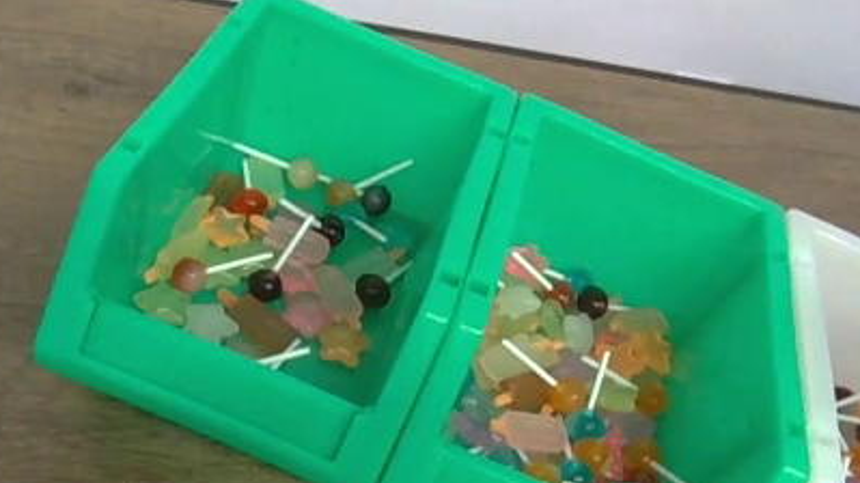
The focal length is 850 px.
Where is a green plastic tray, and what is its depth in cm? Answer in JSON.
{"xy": [669, 238], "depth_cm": 36.8}
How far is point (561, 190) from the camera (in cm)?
36.7
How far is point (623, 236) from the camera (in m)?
0.373
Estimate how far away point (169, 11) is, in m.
0.464
